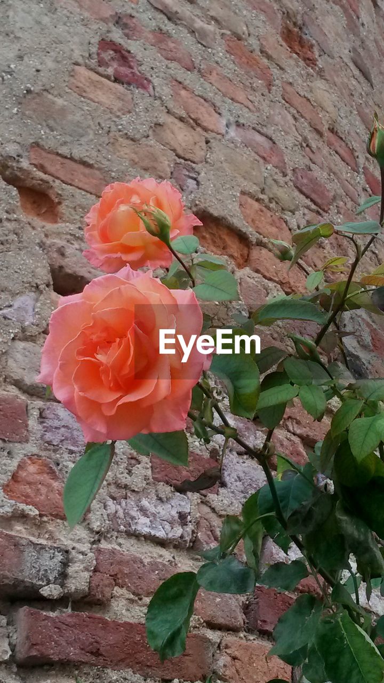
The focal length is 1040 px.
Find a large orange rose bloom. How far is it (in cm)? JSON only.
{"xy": [123, 356], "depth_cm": 70.3}
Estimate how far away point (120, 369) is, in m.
0.703
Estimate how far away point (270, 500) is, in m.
0.894
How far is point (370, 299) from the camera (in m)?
0.965
